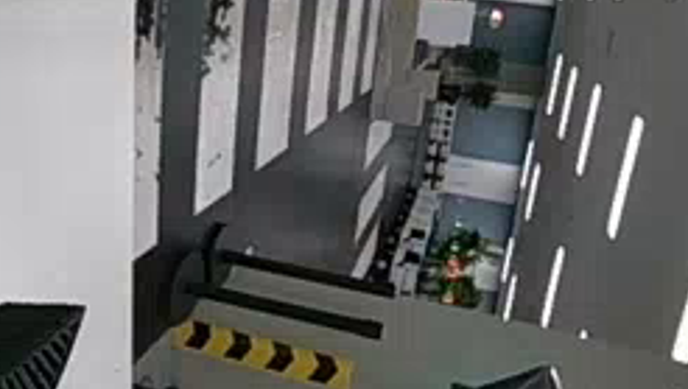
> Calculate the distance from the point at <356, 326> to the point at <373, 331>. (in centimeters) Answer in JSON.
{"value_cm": 7.0}
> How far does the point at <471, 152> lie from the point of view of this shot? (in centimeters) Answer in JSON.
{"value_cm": 1512.0}
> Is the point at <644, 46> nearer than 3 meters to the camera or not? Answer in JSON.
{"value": false}
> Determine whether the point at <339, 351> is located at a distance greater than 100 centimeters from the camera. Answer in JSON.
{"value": true}
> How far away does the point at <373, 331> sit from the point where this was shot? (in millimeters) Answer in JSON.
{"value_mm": 2463}
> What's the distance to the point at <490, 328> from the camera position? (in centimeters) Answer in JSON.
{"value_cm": 308.8}
